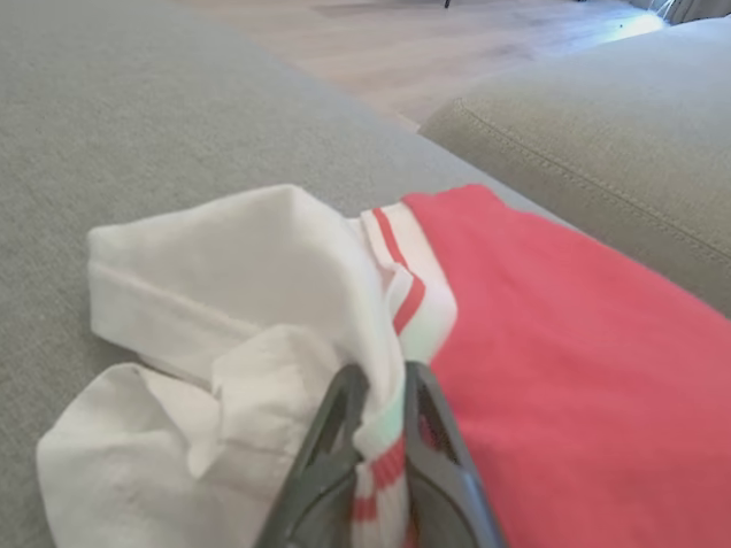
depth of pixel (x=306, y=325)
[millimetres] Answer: 117 mm
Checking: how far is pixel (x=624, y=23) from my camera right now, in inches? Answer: 109.0 in
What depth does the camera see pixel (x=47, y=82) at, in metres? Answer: 0.266 m
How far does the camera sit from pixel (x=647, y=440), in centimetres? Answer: 10.9 cm
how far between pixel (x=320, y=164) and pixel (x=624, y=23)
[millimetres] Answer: 3021 mm
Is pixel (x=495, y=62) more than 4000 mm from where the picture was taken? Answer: no
